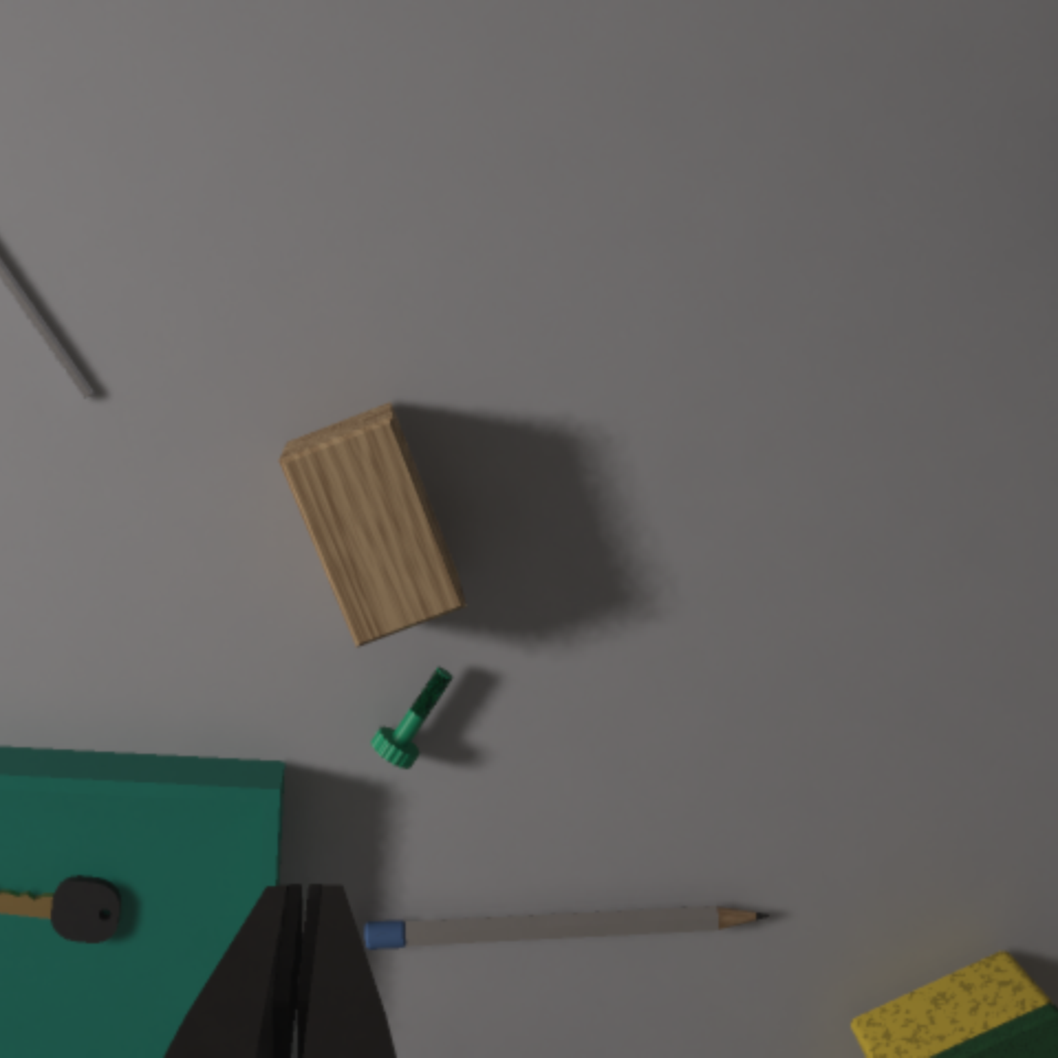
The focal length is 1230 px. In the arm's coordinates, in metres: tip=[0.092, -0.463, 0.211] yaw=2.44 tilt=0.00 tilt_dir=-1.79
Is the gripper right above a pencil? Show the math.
Pencil: at (554, 926)
Going straight down, the gripper lands at: (342, 568)
Gap right in the image ≈ 0.062 m
Gap up in the image ≈ -0.123 m
Image right, in the arm's axes = (cos(yaw), sin(yaw)) = (cos(2.44), sin(2.44)) = (-0.764, 0.645)
Image up, in the arm's axes = (-sin(yaw), cos(yaw)) = (-0.645, -0.764)
Move = gap right × image right + gap up × image up = 0.062 × (-0.764, 0.645) + (-0.123) × (-0.645, -0.764) = (0.032, 0.134) m
New position = tip + move = (0.092, -0.463) + (0.032, 0.134) = (0.124, -0.329) m
Length of the move = √(0.032² + 0.134²) = 0.138 m
Lined up (within 0.02 m)? 0.138 ≥ 0.02, so no
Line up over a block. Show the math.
Block: at (373, 525)
Going straight down, the gripper lands at: (342, 568)
Gap right in the image ≈ 0.007 m
Gap up in the image ≈ 0.011 m
Image right, in the arm's axes = (cos(yaw), sin(yaw)) = (cos(2.44), sin(2.44)) = (-0.764, 0.645)
Image up, in the arm's axes = (-sin(yaw), cos(yaw)) = (-0.645, -0.764)
Move = gap right × image right + gap up × image up = 0.007 × (-0.764, 0.645) + 0.011 × (-0.645, -0.764) = (-0.012, -0.004) m
New position = tip + move = (0.092, -0.463) + (-0.012, -0.004) = (0.080, -0.467) m
Length of the move = √((-0.012)² + (-0.004)²) = 0.013 m
Lined up to begin with (within 0.02 m)? 0.013 < 0.02, so yes
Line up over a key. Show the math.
Key: at (60, 907)
Going straight down, the gripper lands at: (342, 568)
Gap right in the image ≈ -0.090 m
Gap up in the image ≈ -0.114 m
Image right, in the arm's axes = (cos(yaw), sin(yaw)) = (cos(2.44), sin(2.44)) = (-0.764, 0.645)
Image up, in the arm's axes = (-sin(yaw), cos(yaw)) = (-0.645, -0.764)
Move = gap right × image right + gap up × image up = -0.090 × (-0.764, 0.645) + (-0.114) × (-0.645, -0.764) = (0.142, 0.029) m
New position = tip + move = (0.092, -0.463) + (0.142, 0.029) = (0.234, -0.434) m
Length of the move = √(0.142² + 0.029²) = 0.145 m
Lined up to begin with (within 0.02 m)? 0.145 ≥ 0.02, so no
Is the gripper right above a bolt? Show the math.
Bolt: at (402, 737)
Going straight down, the gripper lands at: (342, 568)
Gap right in the image ≈ 0.015 m
Gap up in the image ≈ -0.058 m
Image right, in the arm's axes = (cos(yaw), sin(yaw)) = (cos(2.44), sin(2.44)) = (-0.764, 0.645)
Image up, in the arm's axes = (-sin(yaw), cos(yaw)) = (-0.645, -0.764)
Move = gap right × image right + gap up × image up = 0.015 × (-0.764, 0.645) + (-0.058) × (-0.645, -0.764) = (0.026, 0.054) m
New position = tip + move = (0.092, -0.463) + (0.026, 0.054) = (0.118, -0.409) m
Length of the move = √(0.026² + 0.054²) = 0.060 m
Lined up (within 0.02 m)? 0.060 ≥ 0.02, so no
